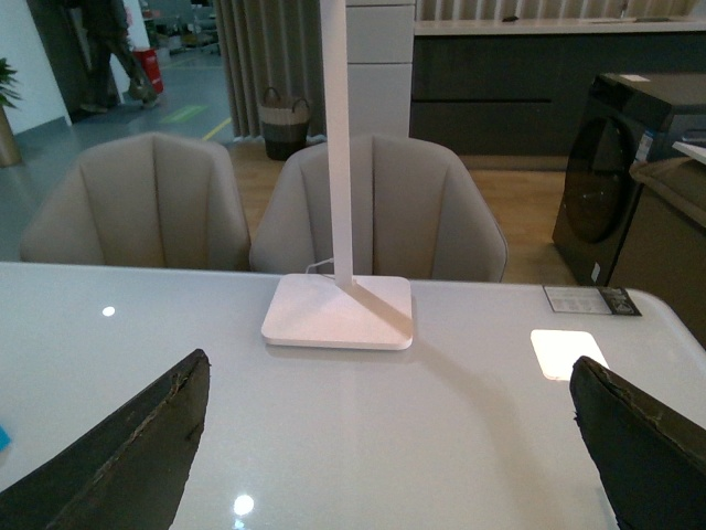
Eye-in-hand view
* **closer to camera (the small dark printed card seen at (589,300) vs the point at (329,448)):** The point at (329,448)
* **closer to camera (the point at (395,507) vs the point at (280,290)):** The point at (395,507)
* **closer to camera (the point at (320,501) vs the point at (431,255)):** The point at (320,501)
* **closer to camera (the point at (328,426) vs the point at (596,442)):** The point at (596,442)
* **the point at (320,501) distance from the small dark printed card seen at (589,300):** 56.1 centimetres
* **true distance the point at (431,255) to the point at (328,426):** 49.3 centimetres
